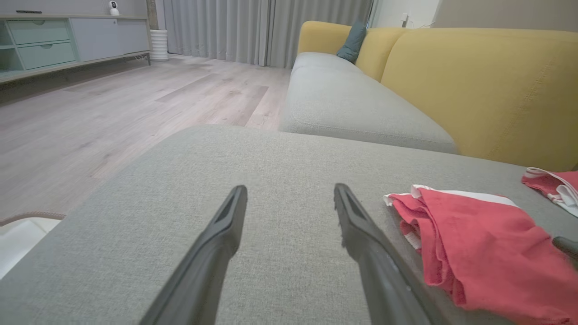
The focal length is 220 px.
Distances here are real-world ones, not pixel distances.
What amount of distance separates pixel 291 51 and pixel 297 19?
0.443 metres

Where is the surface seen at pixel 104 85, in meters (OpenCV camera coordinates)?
(-1.529, -0.721, 1.769)

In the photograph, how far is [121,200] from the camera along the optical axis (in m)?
0.268

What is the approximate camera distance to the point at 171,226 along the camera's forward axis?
236mm

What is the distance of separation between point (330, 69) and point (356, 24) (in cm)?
121.1

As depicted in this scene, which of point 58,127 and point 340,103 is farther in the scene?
point 58,127

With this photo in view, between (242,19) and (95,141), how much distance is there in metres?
3.048

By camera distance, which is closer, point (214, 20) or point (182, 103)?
point (182, 103)

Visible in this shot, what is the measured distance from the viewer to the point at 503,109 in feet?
1.916

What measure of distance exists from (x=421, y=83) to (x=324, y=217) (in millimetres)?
1057

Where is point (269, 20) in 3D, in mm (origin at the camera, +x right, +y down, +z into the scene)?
(-290, -2260, 3222)

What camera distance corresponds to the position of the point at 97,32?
1.787 m

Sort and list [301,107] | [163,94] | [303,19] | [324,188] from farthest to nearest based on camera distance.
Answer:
[303,19]
[163,94]
[301,107]
[324,188]

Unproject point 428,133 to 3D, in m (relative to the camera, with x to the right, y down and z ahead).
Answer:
(0.434, -0.120, 0.677)

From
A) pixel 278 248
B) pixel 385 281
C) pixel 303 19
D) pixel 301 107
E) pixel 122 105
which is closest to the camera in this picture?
pixel 385 281

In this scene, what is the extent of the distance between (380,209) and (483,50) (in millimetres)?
796

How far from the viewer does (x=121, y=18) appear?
2007mm

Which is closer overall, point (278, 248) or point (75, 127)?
point (278, 248)

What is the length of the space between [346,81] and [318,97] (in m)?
0.406

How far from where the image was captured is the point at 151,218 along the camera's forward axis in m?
0.243

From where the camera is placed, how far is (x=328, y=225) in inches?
10.02

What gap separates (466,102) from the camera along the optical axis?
2.355 ft

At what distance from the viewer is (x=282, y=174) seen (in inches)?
12.94
